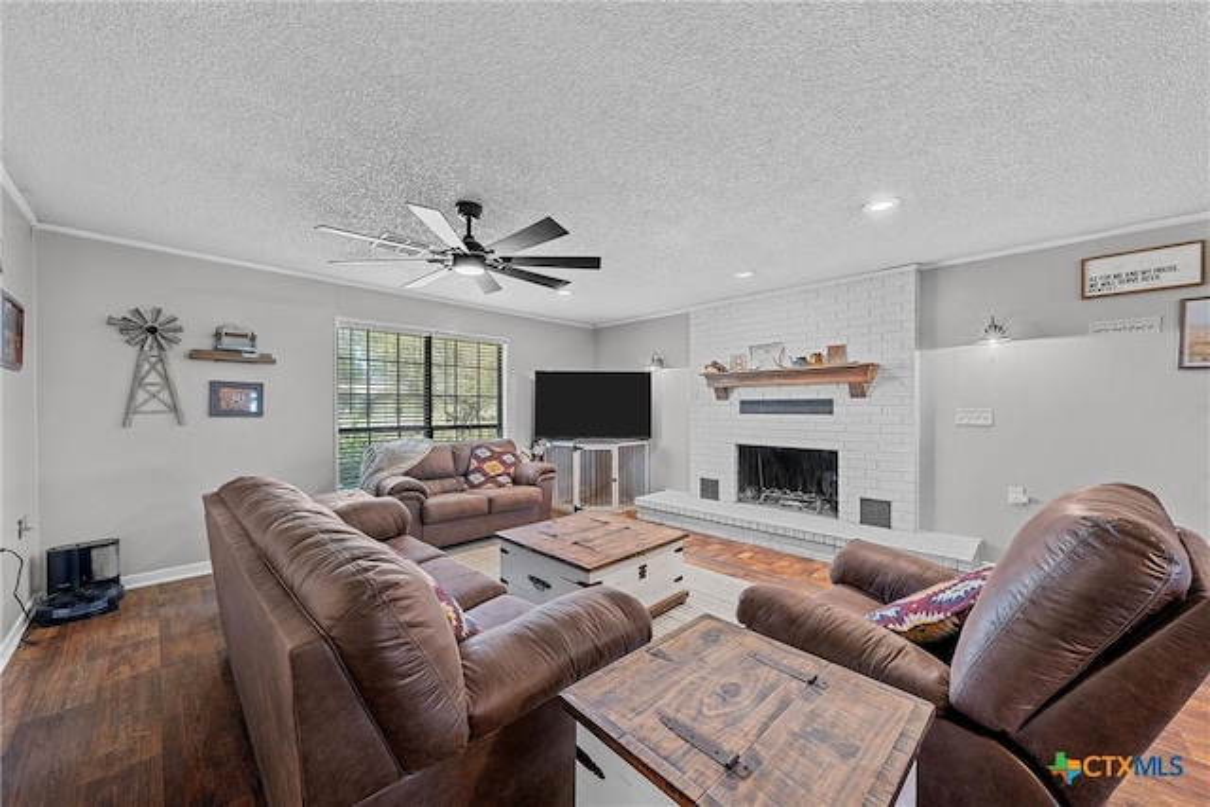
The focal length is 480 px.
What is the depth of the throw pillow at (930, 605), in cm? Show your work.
Endpoints: (868, 618), (993, 567)
Actual size: about 42.1 cm
Size in pixels = sqrt((993 - 868)^2 + (618 - 567)^2) = 135 px
Distance from the camera = focal length * actual size / size in pixels = 480 * 42.1 / 135 = 149.7 cm
